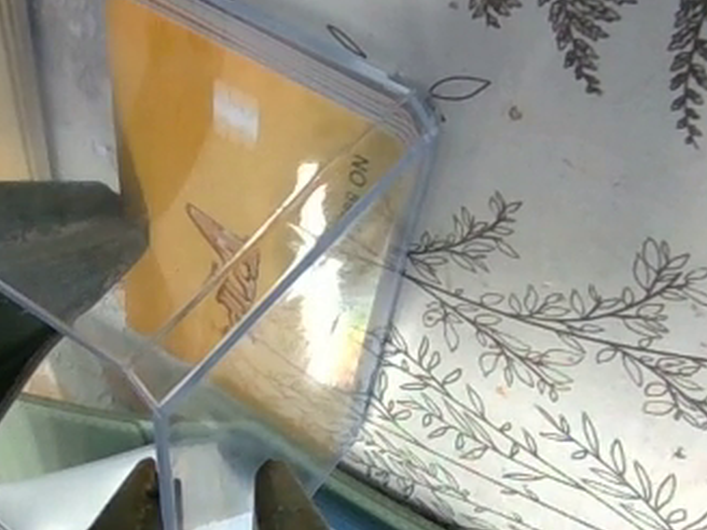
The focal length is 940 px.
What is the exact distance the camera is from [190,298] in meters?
0.170

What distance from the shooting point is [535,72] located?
124mm

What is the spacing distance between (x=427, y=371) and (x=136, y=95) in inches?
2.79

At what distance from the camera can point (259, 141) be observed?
0.147 meters

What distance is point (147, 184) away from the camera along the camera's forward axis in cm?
16.4

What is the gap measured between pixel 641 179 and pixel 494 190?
2.1 cm

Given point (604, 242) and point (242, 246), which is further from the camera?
point (242, 246)

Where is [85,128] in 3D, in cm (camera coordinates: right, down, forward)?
(-4.9, -2.5, 16.6)

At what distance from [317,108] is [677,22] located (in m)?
0.051

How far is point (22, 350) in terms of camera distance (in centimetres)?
16.4

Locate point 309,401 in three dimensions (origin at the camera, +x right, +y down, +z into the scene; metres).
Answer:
(-0.009, 0.028, 0.190)

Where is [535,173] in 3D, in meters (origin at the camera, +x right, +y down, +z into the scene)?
(0.024, -0.012, 0.133)

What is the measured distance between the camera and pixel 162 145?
15.7 cm

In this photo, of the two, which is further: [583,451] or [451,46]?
[583,451]

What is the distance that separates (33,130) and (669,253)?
0.112 m

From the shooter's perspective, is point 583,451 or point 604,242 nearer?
point 604,242

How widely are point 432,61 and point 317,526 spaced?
64 mm

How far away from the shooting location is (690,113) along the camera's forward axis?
11.6cm

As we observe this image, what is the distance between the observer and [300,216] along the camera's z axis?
0.150m

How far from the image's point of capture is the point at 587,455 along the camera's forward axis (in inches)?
6.34

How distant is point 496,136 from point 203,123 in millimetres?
47
